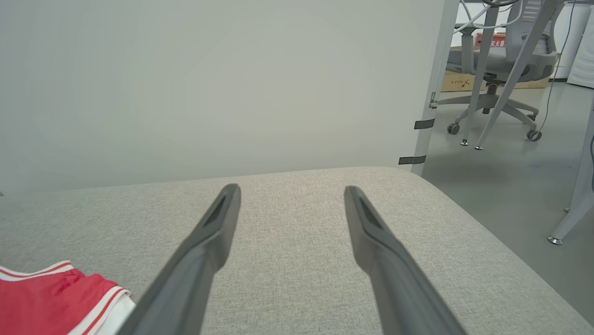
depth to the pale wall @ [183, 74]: 21.4 inches
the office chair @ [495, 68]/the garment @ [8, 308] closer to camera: The garment
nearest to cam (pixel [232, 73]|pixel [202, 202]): Pixel [202, 202]
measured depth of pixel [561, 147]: 58.6 inches
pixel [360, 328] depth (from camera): 8.4 inches
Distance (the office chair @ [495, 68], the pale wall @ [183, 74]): 64.6 inches
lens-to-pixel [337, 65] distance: 21.8 inches
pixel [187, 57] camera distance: 20.8 inches
